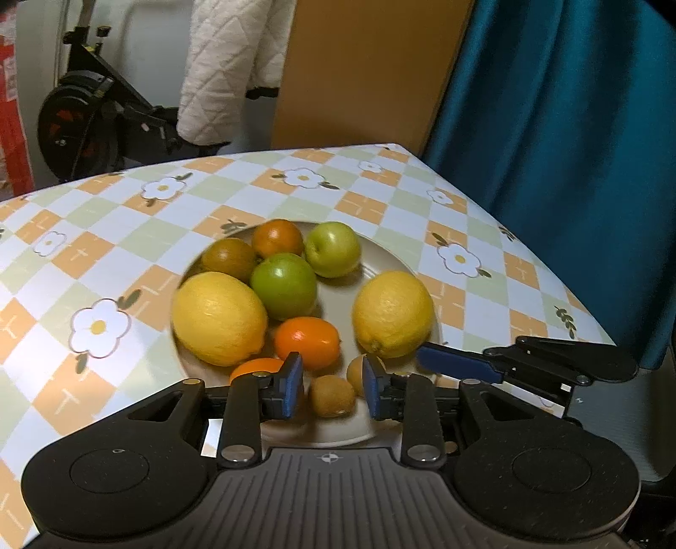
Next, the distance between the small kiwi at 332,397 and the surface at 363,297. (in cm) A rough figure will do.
7 cm
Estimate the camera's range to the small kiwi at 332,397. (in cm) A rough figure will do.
17 cm
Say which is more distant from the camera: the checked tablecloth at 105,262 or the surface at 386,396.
the checked tablecloth at 105,262
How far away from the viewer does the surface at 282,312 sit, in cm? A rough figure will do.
21 cm
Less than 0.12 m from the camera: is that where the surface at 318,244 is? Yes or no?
no
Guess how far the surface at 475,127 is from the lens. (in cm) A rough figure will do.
51 cm
